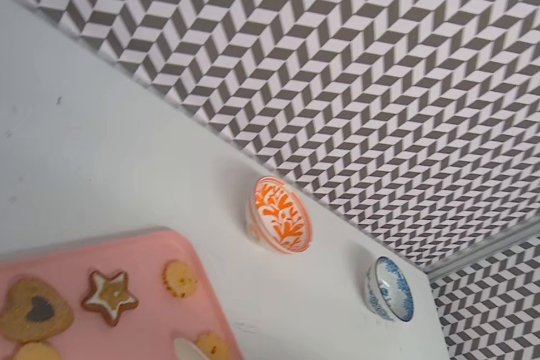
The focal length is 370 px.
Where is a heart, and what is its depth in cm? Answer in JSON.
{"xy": [34, 318], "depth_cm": 31.3}
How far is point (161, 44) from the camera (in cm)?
51.7
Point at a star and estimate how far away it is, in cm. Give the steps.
Location: (112, 297)
Edges: (90, 280), (133, 309)
Size in pixels = √((133 - 90)² + (309 - 280)²) = 52 px
True size ≈ 4.9 cm
Distance from the camera = focal length · true size / size in pixels = 370 · 4.9 / 52 = 34.9 cm
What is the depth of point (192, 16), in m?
0.492
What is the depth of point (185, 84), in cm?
56.4
